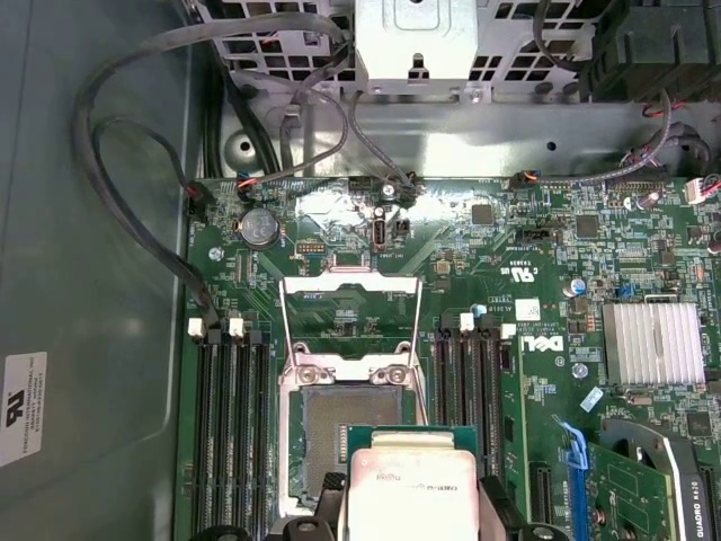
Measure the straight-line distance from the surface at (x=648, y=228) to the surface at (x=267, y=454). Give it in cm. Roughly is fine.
24 cm

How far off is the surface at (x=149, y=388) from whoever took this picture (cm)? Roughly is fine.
21 cm

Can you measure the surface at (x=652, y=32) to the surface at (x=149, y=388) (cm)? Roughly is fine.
27 cm

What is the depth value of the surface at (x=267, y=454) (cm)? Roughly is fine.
23 cm

